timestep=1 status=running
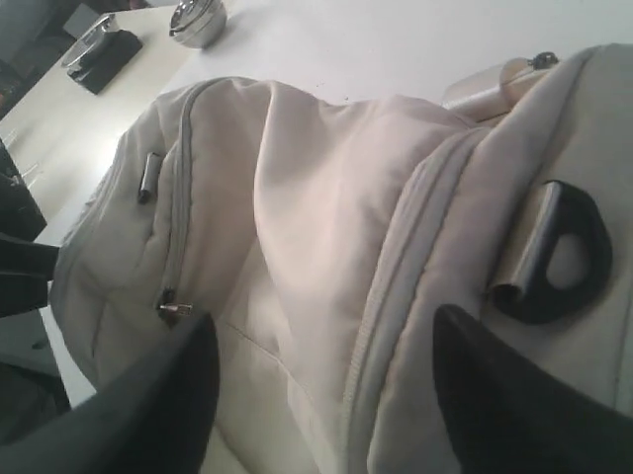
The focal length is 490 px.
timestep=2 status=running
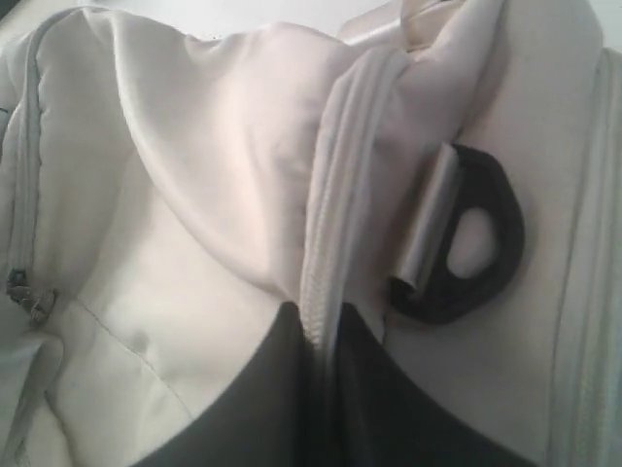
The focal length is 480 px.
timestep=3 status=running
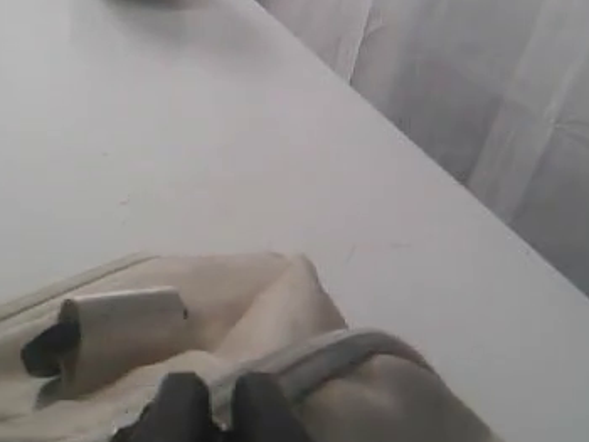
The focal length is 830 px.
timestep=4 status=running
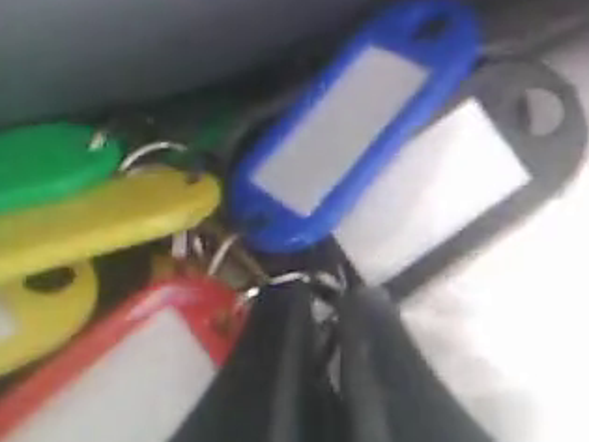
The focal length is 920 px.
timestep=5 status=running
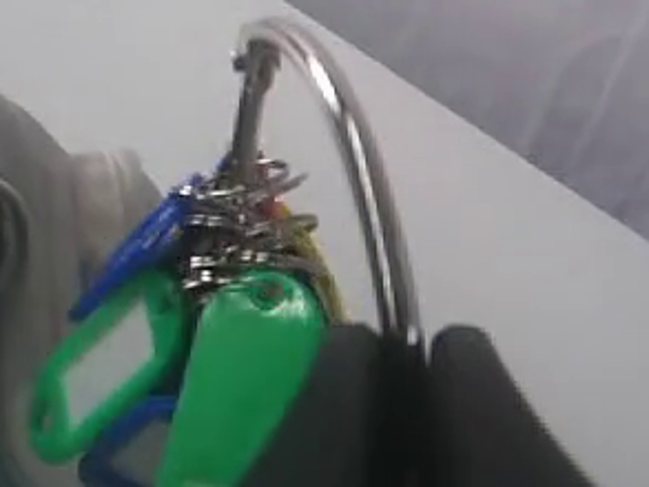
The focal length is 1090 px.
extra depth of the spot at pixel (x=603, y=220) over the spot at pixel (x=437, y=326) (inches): 4
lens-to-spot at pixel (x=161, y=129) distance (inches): 25
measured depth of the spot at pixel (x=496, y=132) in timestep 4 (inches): 6
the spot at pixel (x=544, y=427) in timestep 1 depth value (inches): 3
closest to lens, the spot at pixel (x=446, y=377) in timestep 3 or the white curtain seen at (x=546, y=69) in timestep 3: spot at pixel (x=446, y=377) in timestep 3
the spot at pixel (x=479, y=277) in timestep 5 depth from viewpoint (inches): 24
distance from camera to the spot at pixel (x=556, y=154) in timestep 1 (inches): 7
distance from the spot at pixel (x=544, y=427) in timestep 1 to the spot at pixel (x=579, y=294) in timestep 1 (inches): 4
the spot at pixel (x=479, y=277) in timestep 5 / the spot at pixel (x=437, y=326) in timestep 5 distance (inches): 2
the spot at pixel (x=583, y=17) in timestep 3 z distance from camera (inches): 28
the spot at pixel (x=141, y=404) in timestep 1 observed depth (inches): 3
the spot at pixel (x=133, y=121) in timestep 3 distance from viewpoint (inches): 28
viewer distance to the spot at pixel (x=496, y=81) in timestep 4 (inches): 6
